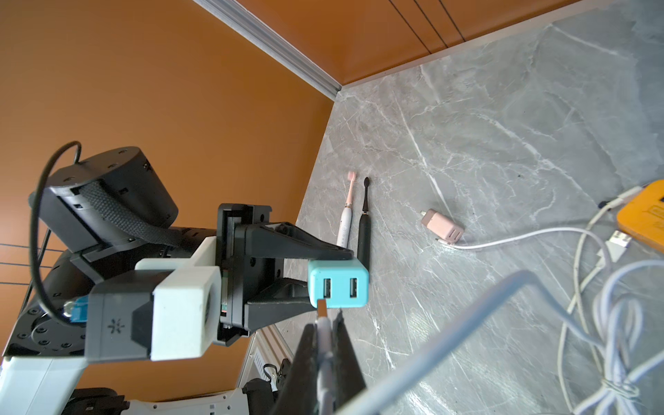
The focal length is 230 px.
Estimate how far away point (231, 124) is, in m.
0.642
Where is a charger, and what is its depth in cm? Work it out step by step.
Location: (338, 287)
Edges: (307, 283), (368, 281)
Size in the image = √((368 - 307)² + (283 - 281)²) = 61 px
True size ≈ 4.1 cm
Distance from the camera = focal length × true size / size in the image = 230 × 4.1 / 61 = 15.5 cm
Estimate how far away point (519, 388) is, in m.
0.265
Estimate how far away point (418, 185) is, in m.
0.433
